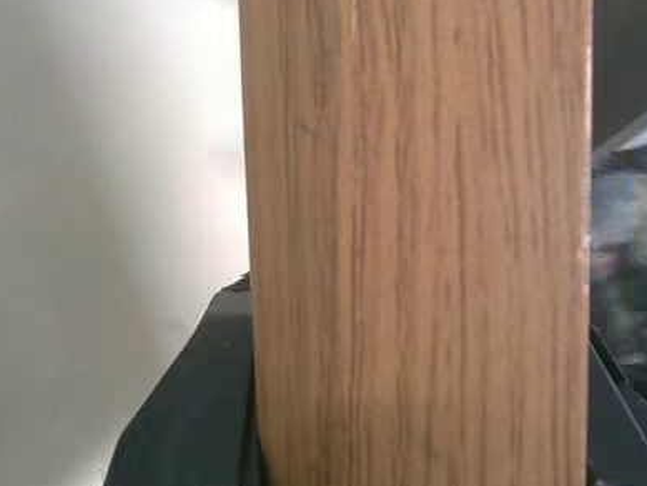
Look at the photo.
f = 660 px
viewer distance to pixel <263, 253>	62 millimeters
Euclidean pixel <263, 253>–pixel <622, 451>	39 millimeters
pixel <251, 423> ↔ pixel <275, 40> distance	37 millimeters
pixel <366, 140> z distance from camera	56 millimeters
